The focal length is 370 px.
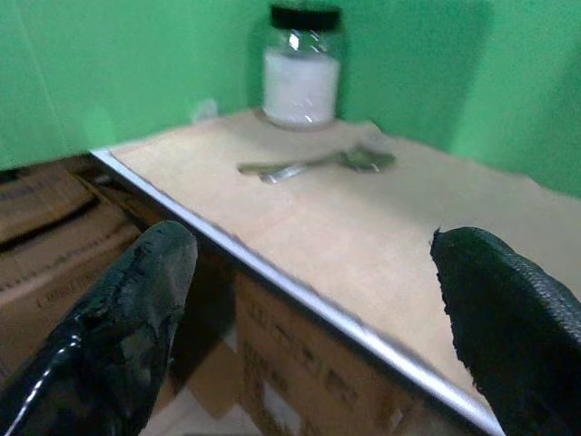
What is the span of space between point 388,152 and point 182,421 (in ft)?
2.48

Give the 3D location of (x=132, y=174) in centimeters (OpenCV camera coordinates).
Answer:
(-18.0, -4.6, 41.3)

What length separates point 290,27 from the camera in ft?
1.55

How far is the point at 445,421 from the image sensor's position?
21.8 centimetres

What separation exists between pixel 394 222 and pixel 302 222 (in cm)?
9.1

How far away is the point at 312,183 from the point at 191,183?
135 mm

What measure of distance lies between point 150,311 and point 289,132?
48.2cm

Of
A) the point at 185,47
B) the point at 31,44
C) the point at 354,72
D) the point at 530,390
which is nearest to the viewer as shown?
the point at 530,390

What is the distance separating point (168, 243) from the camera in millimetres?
85

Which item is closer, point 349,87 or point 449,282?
point 449,282

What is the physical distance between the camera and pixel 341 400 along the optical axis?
0.52 metres

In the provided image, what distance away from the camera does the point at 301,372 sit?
58.3 cm

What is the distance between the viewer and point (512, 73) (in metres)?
0.41

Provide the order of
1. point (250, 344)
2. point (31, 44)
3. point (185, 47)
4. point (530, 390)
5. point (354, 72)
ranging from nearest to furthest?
point (530, 390), point (31, 44), point (185, 47), point (354, 72), point (250, 344)

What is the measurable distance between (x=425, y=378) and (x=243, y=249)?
17.1 cm

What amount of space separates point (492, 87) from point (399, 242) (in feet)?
0.79

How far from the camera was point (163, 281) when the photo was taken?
0.258 ft

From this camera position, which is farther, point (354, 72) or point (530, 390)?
point (354, 72)

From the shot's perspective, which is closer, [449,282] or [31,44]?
[449,282]

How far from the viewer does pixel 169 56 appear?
0.46m

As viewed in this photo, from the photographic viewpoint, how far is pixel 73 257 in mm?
560

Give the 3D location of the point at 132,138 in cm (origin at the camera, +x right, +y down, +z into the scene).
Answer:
(-20.8, -10.1, 48.1)

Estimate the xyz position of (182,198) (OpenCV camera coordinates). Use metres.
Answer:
(-0.112, -0.017, 0.378)
